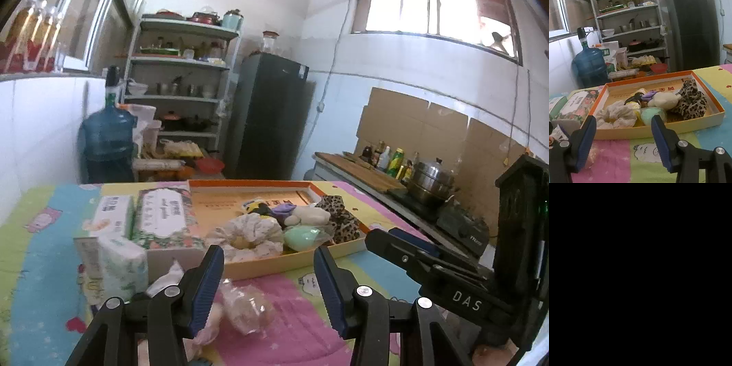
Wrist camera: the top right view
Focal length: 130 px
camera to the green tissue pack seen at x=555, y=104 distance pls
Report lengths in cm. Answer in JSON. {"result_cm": 29.5}
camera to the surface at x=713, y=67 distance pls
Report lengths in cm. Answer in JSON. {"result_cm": 48.5}
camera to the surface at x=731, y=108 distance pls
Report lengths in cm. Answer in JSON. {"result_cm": 26.8}
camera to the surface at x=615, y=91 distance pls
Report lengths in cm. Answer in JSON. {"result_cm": 45.0}
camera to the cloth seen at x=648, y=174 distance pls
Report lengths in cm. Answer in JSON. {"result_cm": 18.4}
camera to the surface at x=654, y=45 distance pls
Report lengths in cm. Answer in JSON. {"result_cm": 206.2}
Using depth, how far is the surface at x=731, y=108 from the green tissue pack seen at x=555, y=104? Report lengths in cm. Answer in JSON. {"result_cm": 44.7}
